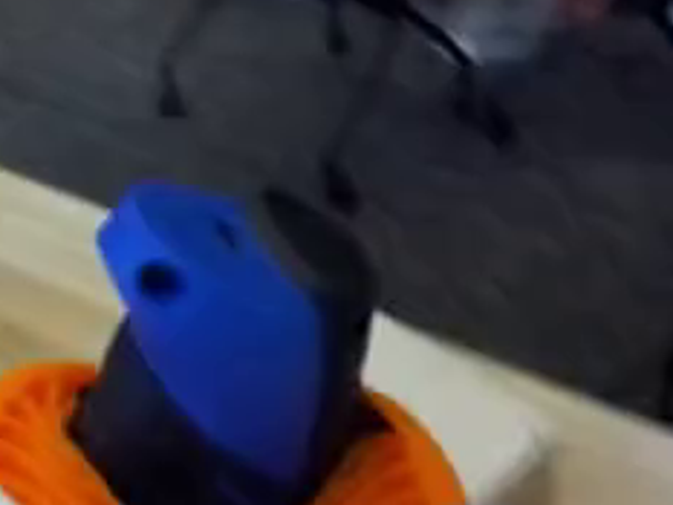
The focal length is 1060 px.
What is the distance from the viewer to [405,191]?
2.377 meters

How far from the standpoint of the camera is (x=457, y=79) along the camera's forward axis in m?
2.707

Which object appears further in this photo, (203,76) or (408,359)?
(203,76)

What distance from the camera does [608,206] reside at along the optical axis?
92.32 inches

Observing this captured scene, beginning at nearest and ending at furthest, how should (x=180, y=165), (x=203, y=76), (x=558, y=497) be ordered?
1. (x=558, y=497)
2. (x=180, y=165)
3. (x=203, y=76)

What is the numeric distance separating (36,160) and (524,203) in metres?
1.122

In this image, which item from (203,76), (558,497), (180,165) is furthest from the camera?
(203,76)

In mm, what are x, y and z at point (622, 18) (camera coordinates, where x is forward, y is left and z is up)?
(3041, -762, 630)

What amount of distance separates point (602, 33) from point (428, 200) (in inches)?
36.65

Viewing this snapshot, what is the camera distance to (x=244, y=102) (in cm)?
267.2

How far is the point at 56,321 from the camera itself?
2.283ft

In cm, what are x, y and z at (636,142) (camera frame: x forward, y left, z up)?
(254.6, -67.5, 24.6)

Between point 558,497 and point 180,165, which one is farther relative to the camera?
point 180,165

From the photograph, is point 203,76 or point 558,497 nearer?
point 558,497

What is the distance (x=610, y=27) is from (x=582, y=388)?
1.414 meters

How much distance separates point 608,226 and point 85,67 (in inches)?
55.90

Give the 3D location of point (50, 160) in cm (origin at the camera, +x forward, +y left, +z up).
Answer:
(246.8, 68.1, 22.1)

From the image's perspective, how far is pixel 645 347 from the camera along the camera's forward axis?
200.2cm

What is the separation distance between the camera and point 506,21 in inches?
115.96

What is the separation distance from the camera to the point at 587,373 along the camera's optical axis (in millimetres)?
1941

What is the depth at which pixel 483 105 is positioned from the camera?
2563mm

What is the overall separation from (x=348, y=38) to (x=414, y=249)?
3.077 feet
